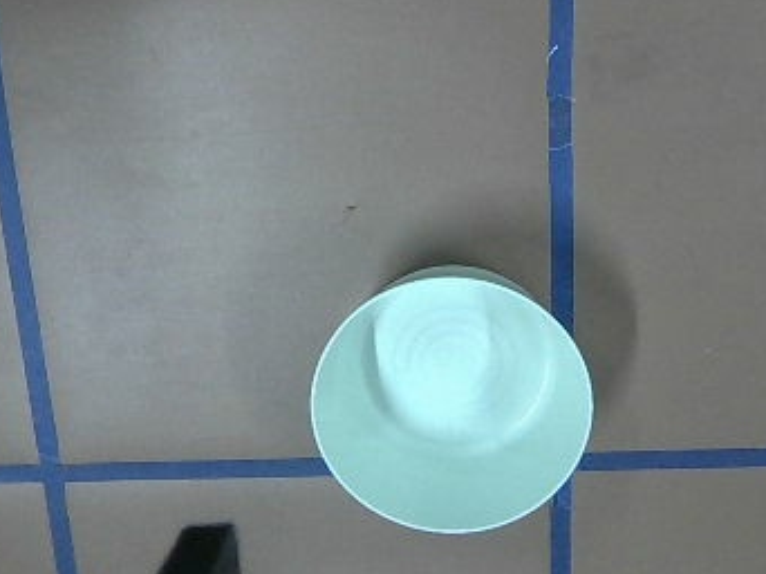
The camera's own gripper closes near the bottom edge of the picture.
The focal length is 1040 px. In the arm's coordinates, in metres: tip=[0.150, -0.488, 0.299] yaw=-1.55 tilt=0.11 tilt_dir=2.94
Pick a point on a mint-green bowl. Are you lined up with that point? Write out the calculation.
Mint-green bowl: at (451, 402)
Going straight down, the gripper lands at: (519, 160)
Offset right in the image ~ -0.033 m
Offset up in the image ~ -0.116 m
Image right, in the arm's axes = (cos(yaw), sin(yaw)) = (cos(-1.55), sin(-1.55)) = (0.021, -1.000)
Image up, in the arm's axes = (-sin(yaw), cos(yaw)) = (1.000, 0.021)
Move = offset right * image right + offset up * image up = -0.033 * (0.021, -1.000) + (-0.116) * (1.000, 0.021) = (-0.117, 0.031) m
Goal = tip + move = (0.150, -0.488) + (-0.117, 0.031) = (0.033, -0.457) m
Length of the move = sqrt((-0.117)**2 + 0.031**2) = 0.121 m
Lined up (within 0.02 m)? 0.121 >= 0.02, so no
